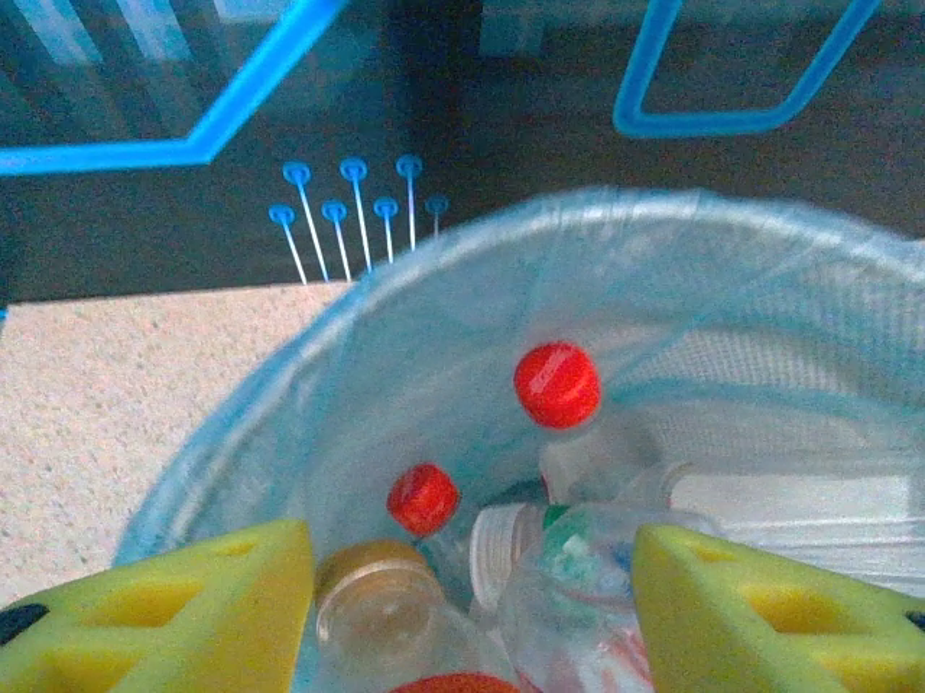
| required lateral move for the bin at (x=756, y=328) | right |
| the bin at (x=756, y=328) along-axis offset from the gripper tips (cm) | 10 |
